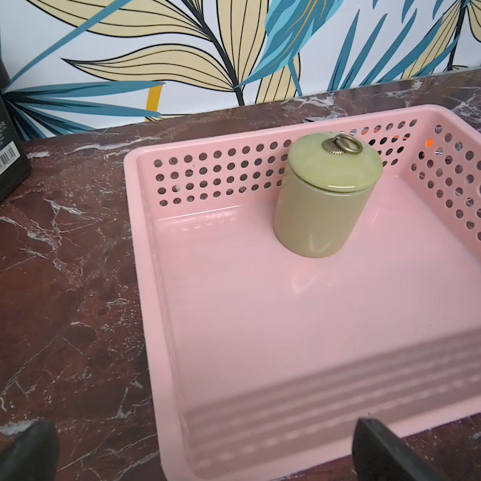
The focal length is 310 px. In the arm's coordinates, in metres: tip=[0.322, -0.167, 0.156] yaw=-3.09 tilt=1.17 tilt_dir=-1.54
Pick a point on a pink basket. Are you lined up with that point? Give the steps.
Pink basket: at (453, 316)
Where the gripper would land if lowered vertically: (200, 468)
Offset right in the image ≈ 0.228 m
Offset up in the image ≈ 0.117 m
Image right, in the arm's axes = (cos(yaw), sin(yaw)) = (cos(-3.09), sin(-3.09)) = (-0.999, -0.052)
Image up, in the arm's axes = (-sin(yaw), cos(yaw)) = (0.052, -0.999)
Move = offset right × image right + offset up × image up = 0.228 × (-0.999, -0.052) + 0.117 × (0.052, -0.999) = (-0.222, -0.129) m
New position = tip + move = (0.322, -0.167) + (-0.222, -0.129) = (0.100, -0.296) m
Distance to move = √((-0.222)² + (-0.129)²) = 0.257 m
Lined up (within 0.02 m)? 0.257 ≥ 0.02, so no
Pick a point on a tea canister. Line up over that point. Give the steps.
Tea canister: at (333, 171)
Where the gripper would land if lowered vertically: (200, 468)
Offset right in the image ≈ 0.107 m
Offset up in the image ≈ 0.189 m
Image right, in the arm's axes = (cos(yaw), sin(yaw)) = (cos(-3.09), sin(-3.09)) = (-0.999, -0.052)
Image up, in the arm's axes = (-sin(yaw), cos(yaw)) = (0.052, -0.999)
Move = offset right × image right + offset up × image up = 0.107 × (-0.999, -0.052) + 0.189 × (0.052, -0.999) = (-0.097, -0.194) m
New position = tip + move = (0.322, -0.167) + (-0.097, -0.194) = (0.225, -0.361) m
Distance to move = √((-0.097)² + (-0.194)²) = 0.217 m
Lined up before moving (within 0.02 m)? 0.217 ≥ 0.02, so no
